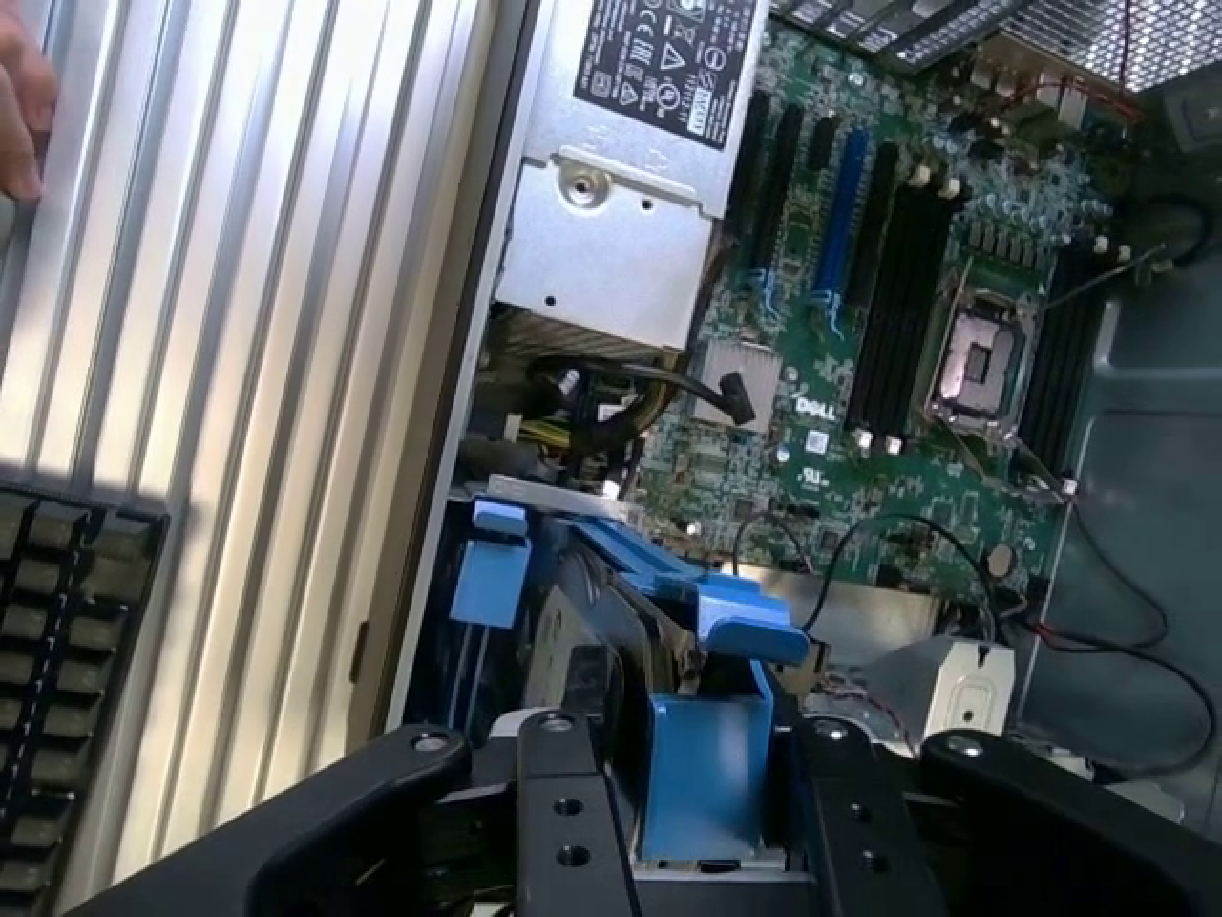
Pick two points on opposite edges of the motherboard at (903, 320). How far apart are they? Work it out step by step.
Actual span ≈ 27.5 cm
Endpoints: (837, 543), (972, 88)
Span in pixels = √((972 − 837)² + (543 − 88)²) = 475 px
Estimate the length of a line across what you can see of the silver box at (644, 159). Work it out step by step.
Actual span ≈ 6.5 cm
Endpoints: (530, 135), (729, 178)
Span in pixels = √((729 − 530)² + (178 − 135)²) = 204 px
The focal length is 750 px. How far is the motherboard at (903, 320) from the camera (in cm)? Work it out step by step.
Distance from the camera = focal length × actual span / span in pixels = 750 × 27.5 / 475 = 43.4 cm
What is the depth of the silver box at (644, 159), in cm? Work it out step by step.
Distance from the camera = focal length × actual span / span in pixels = 750 × 6.5 / 204 = 23.9 cm
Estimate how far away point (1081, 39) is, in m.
0.40
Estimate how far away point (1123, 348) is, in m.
0.47
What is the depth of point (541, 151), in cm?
22.1
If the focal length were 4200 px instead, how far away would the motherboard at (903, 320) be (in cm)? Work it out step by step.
Distance from the camera = focal length × actual span / span in pixels = 4200 × 27.5 / 475 = 243.2 cm
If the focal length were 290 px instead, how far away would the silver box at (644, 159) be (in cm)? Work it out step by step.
Distance from the camera = focal length × actual span / span in pixels = 290 × 6.5 / 204 = 9.2 cm
